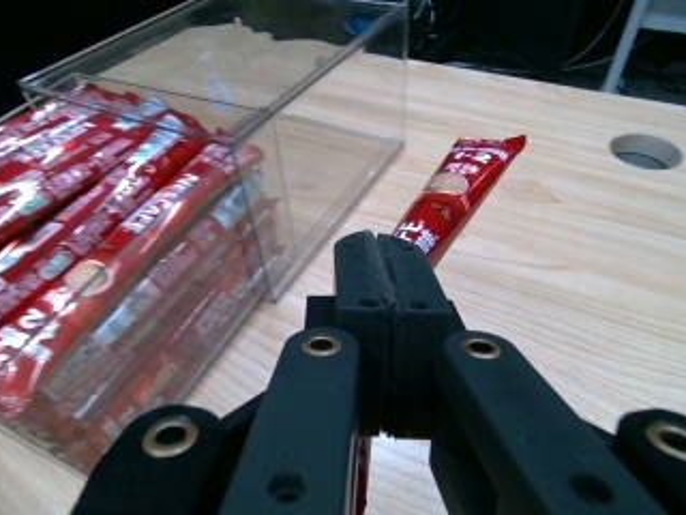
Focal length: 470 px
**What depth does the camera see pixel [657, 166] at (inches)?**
The camera is separated from pixel [657, 166] by 14.2 inches.

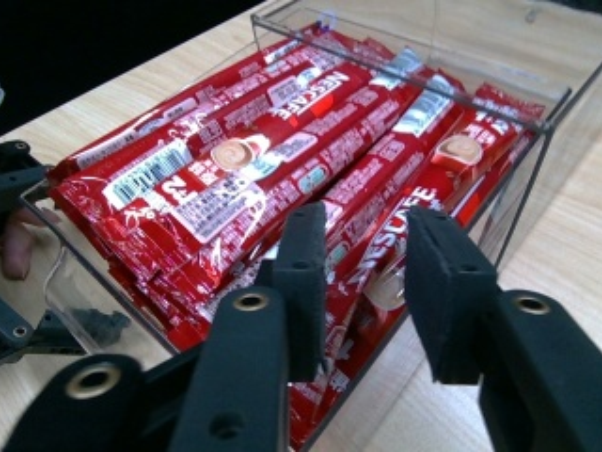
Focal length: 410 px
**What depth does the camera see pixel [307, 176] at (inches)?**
The camera is separated from pixel [307, 176] by 5.3 inches.

